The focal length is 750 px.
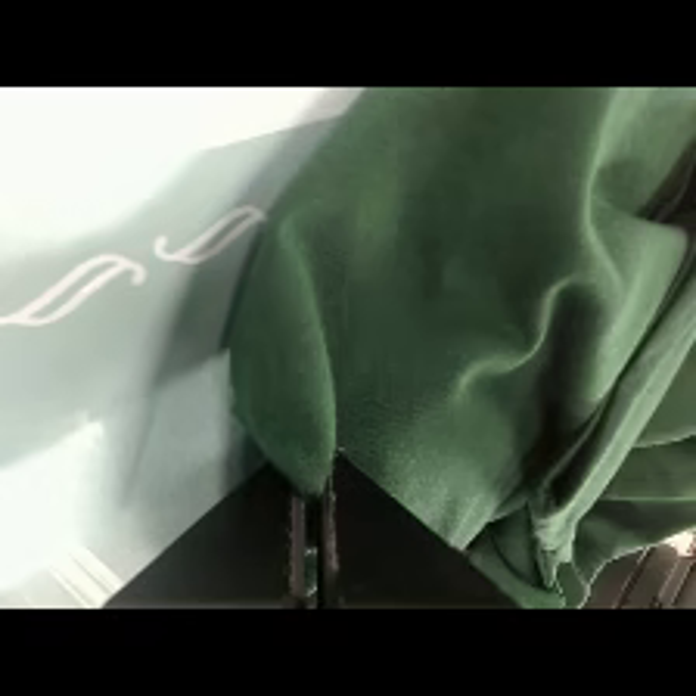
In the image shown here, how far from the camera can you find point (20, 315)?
12.7cm

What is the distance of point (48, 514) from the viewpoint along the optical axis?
0.154 meters

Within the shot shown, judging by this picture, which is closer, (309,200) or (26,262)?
(26,262)

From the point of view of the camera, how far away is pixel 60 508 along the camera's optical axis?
0.157 m

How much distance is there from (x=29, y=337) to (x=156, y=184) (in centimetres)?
3.6

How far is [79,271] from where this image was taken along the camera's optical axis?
133mm

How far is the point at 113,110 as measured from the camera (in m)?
0.123

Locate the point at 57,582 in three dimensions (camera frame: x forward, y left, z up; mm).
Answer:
(167, 60, -50)

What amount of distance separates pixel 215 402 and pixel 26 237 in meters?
0.072

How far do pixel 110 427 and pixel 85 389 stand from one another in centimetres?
1.3

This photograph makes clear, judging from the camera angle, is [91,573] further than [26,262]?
Yes

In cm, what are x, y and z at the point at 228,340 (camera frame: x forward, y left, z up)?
(17.4, 2.2, 0.5)

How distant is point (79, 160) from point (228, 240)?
43 millimetres

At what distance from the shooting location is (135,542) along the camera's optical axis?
0.182 meters

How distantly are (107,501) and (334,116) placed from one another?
0.101m

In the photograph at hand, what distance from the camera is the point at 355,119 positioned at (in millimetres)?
166

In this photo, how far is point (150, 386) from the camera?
0.161 m

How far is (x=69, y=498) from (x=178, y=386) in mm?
33

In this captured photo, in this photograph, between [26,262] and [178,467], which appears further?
[178,467]

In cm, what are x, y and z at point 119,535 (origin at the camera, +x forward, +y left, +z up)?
(17.7, 4.8, -4.2)

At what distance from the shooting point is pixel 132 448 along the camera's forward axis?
6.52 inches
